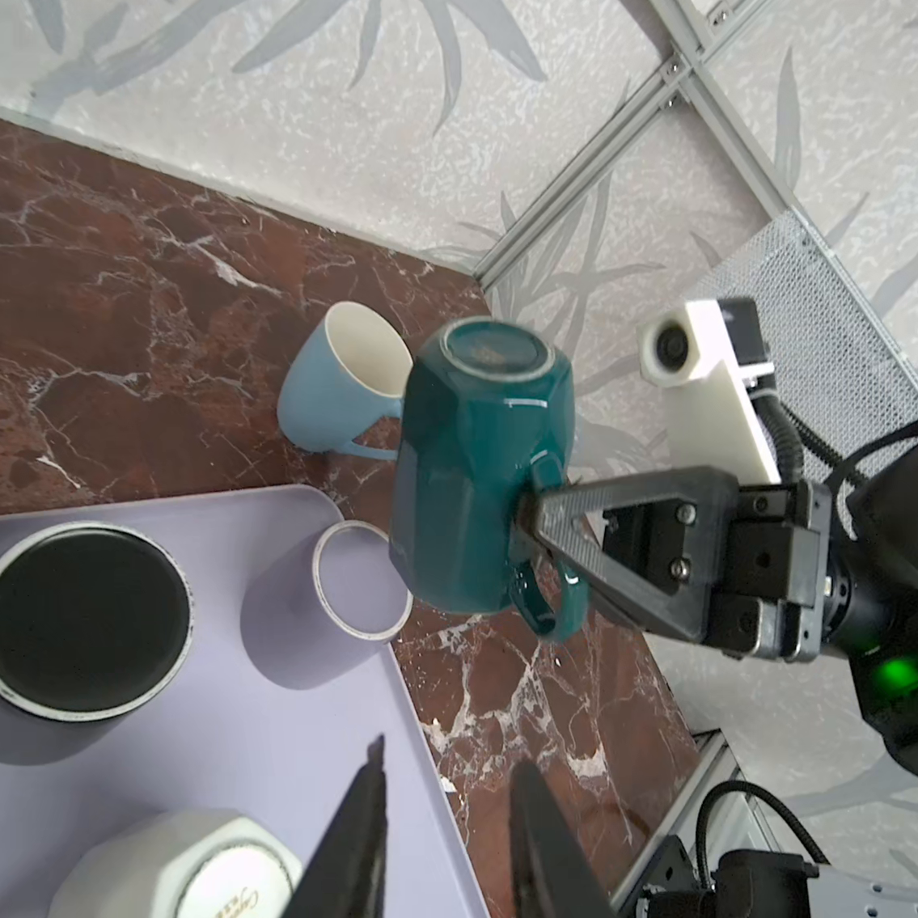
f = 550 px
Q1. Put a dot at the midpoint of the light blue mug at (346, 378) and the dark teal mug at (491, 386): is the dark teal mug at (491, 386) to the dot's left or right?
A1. right

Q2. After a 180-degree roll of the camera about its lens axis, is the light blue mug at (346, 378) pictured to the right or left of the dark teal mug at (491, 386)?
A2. right

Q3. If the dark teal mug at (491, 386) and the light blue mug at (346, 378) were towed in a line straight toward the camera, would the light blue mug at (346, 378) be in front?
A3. no

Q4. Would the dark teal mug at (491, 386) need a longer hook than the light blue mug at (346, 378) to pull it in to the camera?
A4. no

